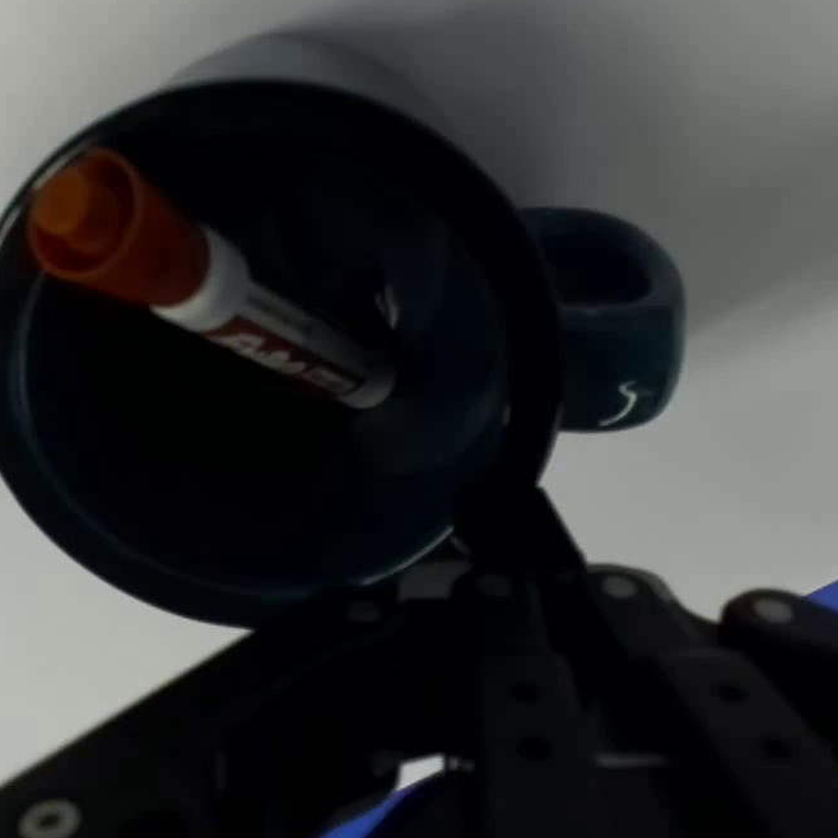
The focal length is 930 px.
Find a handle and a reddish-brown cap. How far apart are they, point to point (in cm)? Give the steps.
Handle: at (613, 271), depth ~ 19.0 cm
Reddish-brown cap: at (115, 242), depth ~ 12.9 cm
Difference across the image ~ 8.8 cm
Depth difference = 19.0 - 12.9 = 6.1 cm
Straight-line distance = sqrt(difference across the image**2 + depth difference**2) = sqrt(8.8**2 + 6.1**2) = 10.7 cm
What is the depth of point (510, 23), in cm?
21.3
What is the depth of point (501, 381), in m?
0.165
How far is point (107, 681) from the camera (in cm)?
32.0
